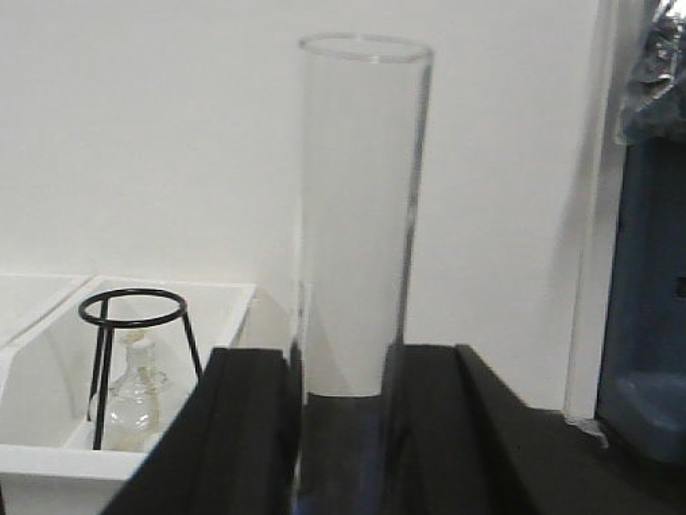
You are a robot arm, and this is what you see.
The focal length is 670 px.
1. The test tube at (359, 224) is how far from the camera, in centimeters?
10.2 cm
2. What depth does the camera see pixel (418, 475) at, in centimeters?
8.5 cm
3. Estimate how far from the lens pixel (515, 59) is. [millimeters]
599 mm
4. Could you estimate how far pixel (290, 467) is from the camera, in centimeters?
9.8 cm
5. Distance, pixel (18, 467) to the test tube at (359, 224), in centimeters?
42.1 cm
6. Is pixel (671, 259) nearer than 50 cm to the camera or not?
no
